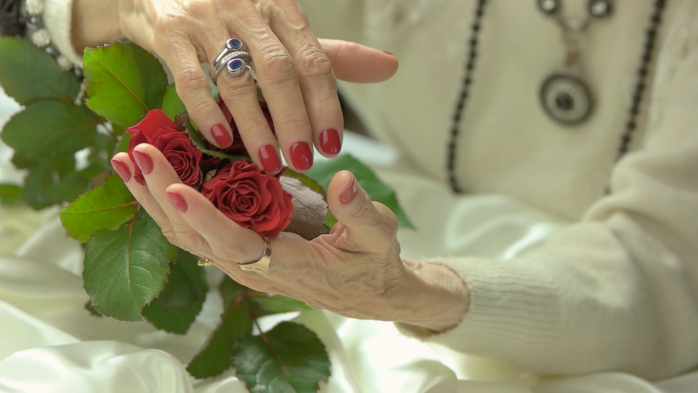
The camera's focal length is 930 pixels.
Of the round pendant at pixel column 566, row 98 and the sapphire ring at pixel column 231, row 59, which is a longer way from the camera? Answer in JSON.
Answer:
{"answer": "round pendant"}
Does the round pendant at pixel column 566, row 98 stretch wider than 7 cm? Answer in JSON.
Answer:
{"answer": false}
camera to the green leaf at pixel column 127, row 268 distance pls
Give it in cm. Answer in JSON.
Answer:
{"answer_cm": 47.6}
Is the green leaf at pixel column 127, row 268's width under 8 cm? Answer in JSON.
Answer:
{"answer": true}
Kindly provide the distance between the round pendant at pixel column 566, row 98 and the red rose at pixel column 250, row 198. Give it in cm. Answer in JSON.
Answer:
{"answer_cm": 35.9}
